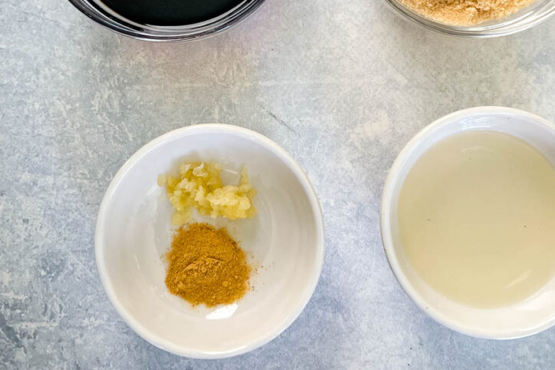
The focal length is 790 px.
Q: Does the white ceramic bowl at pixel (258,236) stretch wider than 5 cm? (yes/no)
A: yes
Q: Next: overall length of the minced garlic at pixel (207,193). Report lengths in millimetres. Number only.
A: 37
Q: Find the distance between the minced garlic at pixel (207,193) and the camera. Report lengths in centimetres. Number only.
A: 31.0
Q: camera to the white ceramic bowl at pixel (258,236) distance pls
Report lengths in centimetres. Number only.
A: 32.0
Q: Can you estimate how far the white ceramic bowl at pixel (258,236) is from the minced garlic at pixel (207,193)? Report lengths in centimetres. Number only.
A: 2.9
